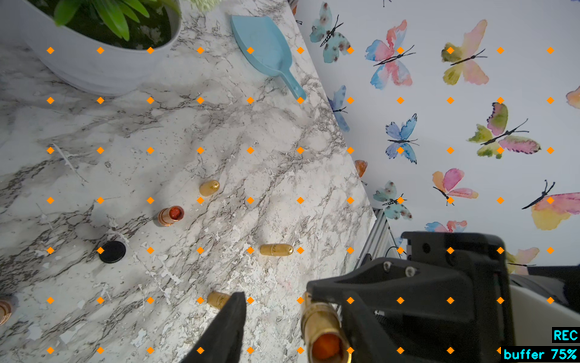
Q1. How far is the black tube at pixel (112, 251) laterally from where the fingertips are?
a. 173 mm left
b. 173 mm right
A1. a.

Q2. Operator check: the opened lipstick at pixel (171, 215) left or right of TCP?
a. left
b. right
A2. a.

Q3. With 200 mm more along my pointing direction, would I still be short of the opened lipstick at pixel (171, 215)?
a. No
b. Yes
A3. a.

